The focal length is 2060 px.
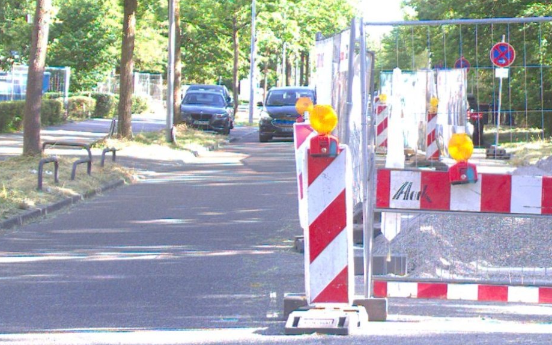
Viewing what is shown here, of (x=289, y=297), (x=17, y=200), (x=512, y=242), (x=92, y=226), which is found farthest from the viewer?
(x=17, y=200)

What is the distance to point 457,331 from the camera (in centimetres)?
1335

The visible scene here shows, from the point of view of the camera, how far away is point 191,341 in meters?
12.9

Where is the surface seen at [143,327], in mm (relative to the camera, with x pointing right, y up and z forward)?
(-880, -1023, 13710)

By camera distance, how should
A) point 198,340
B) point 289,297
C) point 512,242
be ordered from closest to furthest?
point 198,340 → point 289,297 → point 512,242

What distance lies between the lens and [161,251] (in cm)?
2029

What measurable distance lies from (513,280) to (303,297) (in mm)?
2227

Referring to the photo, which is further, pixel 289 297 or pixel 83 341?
pixel 289 297

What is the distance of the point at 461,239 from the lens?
18.3 metres

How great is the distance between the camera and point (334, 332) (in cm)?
1292

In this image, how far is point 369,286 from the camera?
16.1 metres

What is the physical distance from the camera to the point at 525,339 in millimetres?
12943

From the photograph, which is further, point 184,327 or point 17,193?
point 17,193

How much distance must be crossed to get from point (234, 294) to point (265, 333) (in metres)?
2.60

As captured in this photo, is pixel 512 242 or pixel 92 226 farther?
pixel 92 226

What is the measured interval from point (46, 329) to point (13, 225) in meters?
9.58

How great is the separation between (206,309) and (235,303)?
0.47 metres

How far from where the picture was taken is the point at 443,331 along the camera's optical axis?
1332cm

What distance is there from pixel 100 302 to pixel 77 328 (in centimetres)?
163

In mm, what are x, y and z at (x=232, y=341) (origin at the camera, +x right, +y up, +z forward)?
(-268, -1032, 12688)

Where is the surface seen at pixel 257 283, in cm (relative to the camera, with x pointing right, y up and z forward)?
(-15, -90, 1678)

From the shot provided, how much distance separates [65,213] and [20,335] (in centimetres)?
1293

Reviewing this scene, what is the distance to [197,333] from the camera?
13234mm
